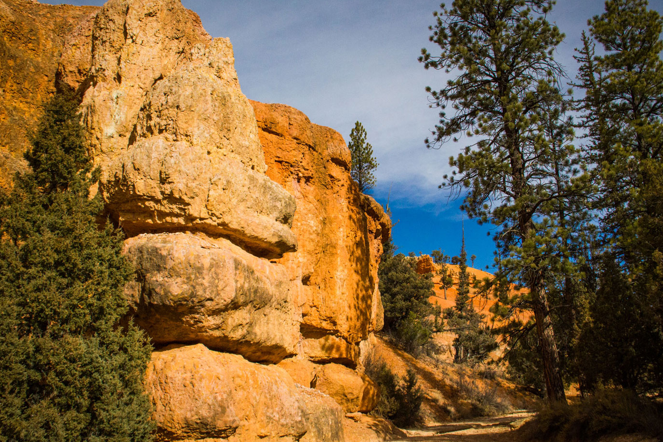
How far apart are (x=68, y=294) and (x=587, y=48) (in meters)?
18.8

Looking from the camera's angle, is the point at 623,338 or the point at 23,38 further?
the point at 623,338

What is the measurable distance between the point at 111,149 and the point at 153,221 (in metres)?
1.78

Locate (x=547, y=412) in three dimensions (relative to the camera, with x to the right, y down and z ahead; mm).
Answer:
(4552, 4033, 9153)

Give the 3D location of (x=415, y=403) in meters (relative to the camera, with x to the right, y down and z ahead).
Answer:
(2.75, 5.95, 14.23)

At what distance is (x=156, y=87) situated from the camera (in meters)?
6.55

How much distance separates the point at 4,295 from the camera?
173 inches

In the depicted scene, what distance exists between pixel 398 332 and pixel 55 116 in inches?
829

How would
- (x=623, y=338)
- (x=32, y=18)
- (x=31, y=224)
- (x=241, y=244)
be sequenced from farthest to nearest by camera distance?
(x=623, y=338) → (x=32, y=18) → (x=241, y=244) → (x=31, y=224)

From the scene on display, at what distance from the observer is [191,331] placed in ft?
17.9

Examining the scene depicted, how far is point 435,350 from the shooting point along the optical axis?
26126 mm

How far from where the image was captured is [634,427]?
25.3 ft

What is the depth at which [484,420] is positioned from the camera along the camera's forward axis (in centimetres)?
1547

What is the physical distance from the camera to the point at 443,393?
1853 cm

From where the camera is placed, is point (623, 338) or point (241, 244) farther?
point (623, 338)

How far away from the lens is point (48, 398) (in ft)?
14.1

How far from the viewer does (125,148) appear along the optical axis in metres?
6.79

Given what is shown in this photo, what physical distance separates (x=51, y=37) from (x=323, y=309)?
7313 mm

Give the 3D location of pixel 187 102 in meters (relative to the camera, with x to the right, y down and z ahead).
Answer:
(-2.06, -1.70, 6.29)

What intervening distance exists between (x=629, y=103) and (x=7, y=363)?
52.2ft

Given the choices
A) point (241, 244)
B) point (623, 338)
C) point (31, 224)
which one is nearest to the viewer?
point (31, 224)

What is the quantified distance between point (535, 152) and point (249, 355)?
8.64 m

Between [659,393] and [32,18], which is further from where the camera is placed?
[659,393]
